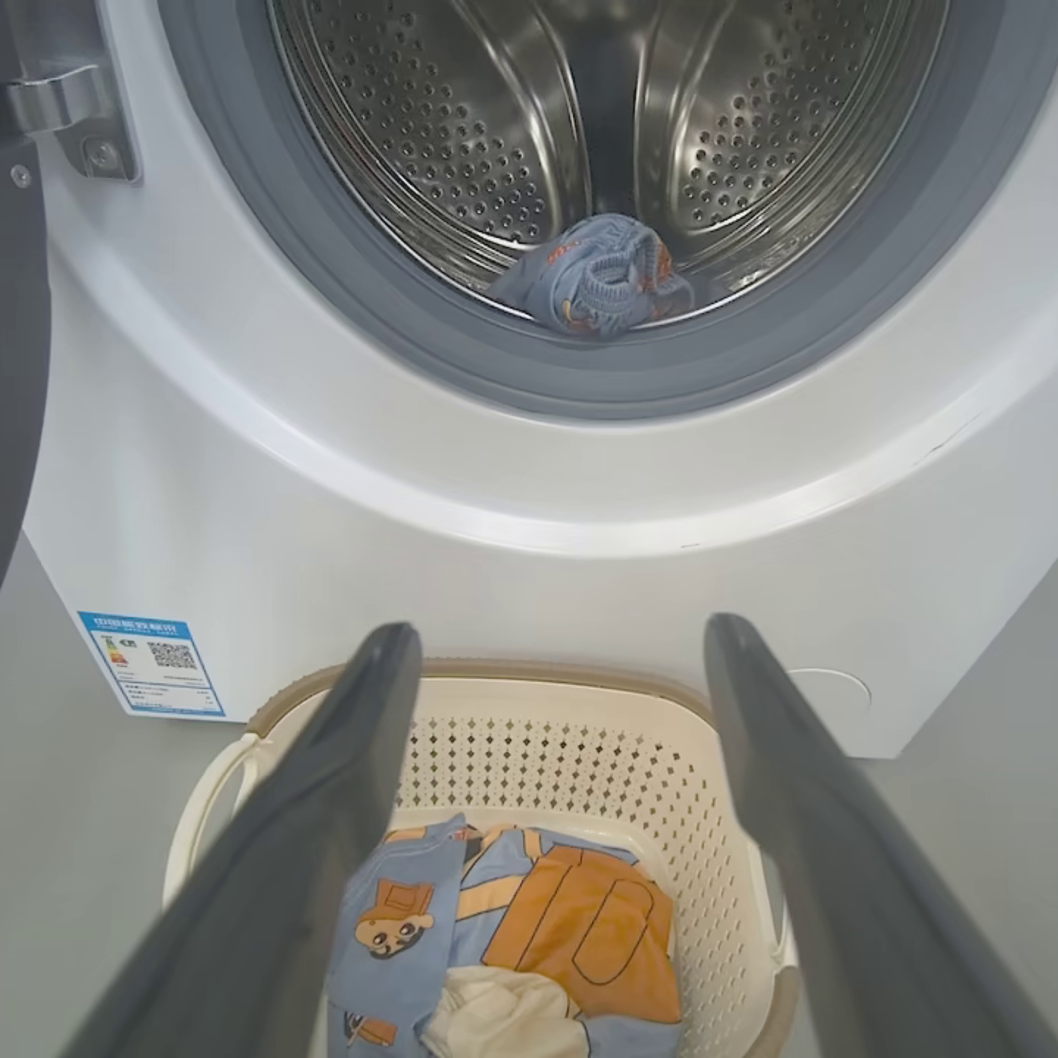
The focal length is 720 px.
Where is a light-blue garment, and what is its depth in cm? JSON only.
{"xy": [598, 284], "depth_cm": 37.0}
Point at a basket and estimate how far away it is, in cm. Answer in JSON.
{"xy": [559, 747], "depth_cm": 47.7}
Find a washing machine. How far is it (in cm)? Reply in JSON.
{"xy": [75, 244], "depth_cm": 29.1}
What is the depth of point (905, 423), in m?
0.36
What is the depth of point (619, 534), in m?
0.40
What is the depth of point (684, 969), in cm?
42.6
